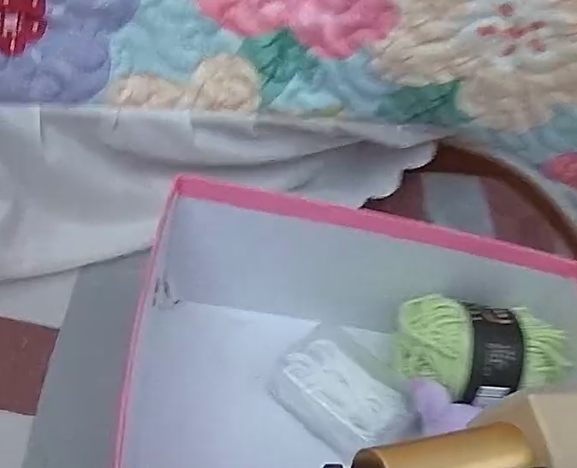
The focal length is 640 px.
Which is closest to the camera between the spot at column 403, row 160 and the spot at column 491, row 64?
the spot at column 491, row 64
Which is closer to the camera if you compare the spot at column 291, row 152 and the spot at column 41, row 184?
the spot at column 41, row 184
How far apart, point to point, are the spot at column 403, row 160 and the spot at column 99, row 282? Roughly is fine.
238mm
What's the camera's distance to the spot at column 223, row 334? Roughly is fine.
434mm
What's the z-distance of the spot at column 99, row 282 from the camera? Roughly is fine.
441mm
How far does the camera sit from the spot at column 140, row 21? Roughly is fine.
384mm
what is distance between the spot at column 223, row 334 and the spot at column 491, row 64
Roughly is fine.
248mm
